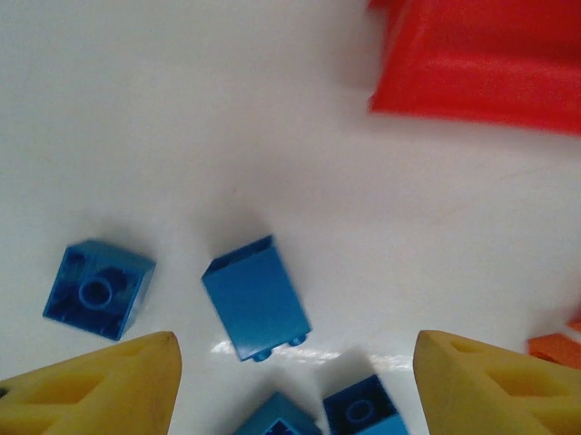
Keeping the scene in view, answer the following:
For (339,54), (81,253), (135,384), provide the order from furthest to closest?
(339,54) → (81,253) → (135,384)

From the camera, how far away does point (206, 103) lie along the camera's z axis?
16.2 centimetres

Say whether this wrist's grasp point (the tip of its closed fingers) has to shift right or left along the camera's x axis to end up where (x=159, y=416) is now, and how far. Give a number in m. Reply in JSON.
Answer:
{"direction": "left", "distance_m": 0.032}

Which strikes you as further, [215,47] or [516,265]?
[516,265]

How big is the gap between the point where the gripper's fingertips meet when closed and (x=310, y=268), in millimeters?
81

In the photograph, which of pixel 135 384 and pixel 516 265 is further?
pixel 516 265

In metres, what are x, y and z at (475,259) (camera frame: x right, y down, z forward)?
(0.093, 0.022, 0.179)

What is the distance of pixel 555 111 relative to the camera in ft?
0.453

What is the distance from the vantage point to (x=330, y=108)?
0.166 metres

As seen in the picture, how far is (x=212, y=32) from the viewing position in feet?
0.520

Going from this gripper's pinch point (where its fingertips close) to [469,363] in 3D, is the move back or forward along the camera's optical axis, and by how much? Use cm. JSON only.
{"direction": "back", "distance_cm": 2.2}

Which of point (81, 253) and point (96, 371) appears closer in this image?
point (96, 371)

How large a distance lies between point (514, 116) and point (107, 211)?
0.586ft

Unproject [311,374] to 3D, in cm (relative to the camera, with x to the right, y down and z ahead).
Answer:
(1.0, 7.9, 17.9)

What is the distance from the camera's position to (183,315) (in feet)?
0.560

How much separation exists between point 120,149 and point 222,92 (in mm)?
53

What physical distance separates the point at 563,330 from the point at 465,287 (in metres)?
0.061

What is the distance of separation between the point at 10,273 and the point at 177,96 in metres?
0.112

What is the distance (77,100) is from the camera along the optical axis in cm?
15.7

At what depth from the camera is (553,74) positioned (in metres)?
0.127

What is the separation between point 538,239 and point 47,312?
229 mm

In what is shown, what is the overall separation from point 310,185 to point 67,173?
11.1cm

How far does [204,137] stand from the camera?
16.3cm

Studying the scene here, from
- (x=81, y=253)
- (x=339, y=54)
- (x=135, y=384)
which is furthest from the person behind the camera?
(x=339, y=54)

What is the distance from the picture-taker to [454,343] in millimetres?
81

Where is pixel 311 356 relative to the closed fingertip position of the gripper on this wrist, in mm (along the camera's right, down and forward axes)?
(9, 35, 84)

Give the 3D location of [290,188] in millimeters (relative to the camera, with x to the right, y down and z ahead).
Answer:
(0, -13, 168)
